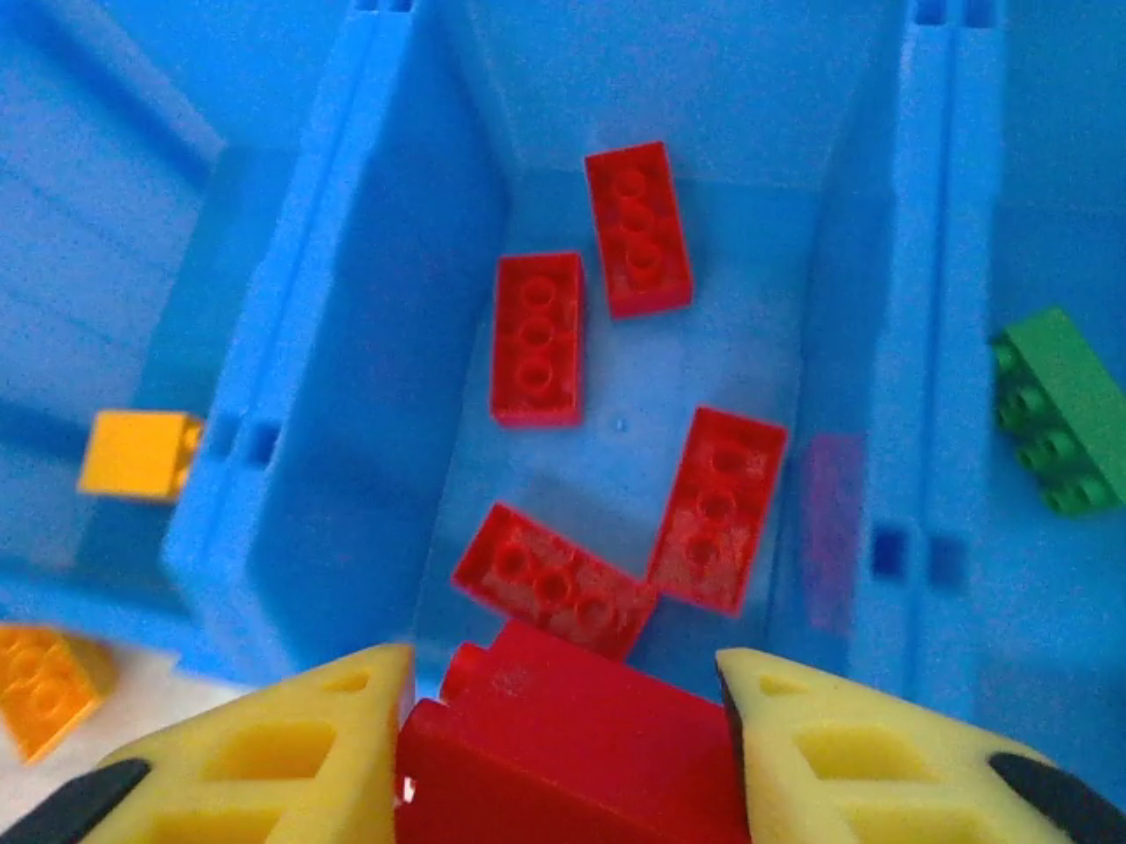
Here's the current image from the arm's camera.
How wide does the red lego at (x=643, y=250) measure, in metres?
Roughly 0.031 m
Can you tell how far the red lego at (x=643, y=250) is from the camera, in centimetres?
Roughly 26.0 cm
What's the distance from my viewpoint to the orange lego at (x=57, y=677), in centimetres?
Roughly 25.5 cm
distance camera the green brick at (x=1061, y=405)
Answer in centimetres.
Roughly 21.4 cm
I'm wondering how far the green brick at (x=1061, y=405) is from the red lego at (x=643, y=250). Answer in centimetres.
Roughly 14.6 cm
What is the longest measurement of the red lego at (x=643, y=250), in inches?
Roughly 2.6 in
